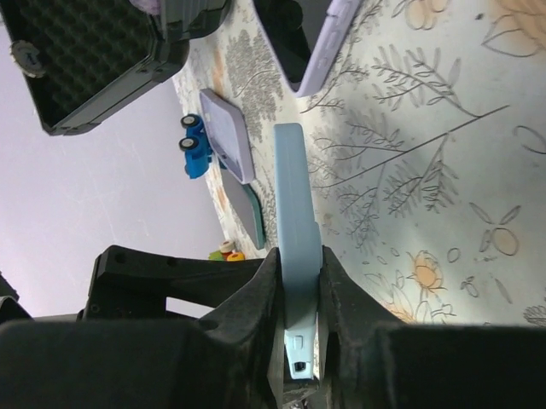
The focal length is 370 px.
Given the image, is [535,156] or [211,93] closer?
[535,156]

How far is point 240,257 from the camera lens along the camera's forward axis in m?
0.601

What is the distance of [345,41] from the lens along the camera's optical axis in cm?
15.6

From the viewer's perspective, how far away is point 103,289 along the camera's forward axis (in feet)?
0.789

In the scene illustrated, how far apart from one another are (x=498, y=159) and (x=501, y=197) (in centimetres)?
1.2

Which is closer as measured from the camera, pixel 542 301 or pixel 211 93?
pixel 542 301

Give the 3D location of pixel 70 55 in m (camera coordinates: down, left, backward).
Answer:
(-0.155, 0.210, -0.402)

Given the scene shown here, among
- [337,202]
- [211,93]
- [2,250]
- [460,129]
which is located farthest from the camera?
[2,250]

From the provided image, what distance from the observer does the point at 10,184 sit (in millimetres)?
780

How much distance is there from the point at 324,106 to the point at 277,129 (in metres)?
0.058

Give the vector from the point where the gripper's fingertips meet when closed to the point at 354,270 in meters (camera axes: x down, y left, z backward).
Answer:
(0.020, -0.037, -0.071)

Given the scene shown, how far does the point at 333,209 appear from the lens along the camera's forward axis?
0.727 ft

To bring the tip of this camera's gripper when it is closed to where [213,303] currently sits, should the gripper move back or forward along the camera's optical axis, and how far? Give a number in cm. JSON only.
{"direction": "forward", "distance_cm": 12.4}

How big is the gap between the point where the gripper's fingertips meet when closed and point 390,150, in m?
0.056

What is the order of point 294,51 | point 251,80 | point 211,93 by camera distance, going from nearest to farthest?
point 294,51 < point 251,80 < point 211,93

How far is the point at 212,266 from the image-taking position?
0.254 metres

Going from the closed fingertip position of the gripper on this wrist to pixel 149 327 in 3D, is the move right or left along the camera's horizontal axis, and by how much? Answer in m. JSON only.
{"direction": "left", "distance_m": 0.024}

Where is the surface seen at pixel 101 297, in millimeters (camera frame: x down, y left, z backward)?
(58, 105, -236)

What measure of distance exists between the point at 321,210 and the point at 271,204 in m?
0.113

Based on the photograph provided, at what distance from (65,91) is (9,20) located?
0.314 ft

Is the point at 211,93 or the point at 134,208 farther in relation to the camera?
the point at 134,208

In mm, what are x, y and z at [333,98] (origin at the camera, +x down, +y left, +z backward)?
(-52, -30, -179)

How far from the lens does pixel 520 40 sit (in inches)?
3.36

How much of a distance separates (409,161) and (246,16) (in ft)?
0.587

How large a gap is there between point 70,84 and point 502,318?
44.7 cm

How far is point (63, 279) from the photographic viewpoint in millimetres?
795

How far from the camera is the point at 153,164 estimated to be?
85.1 centimetres
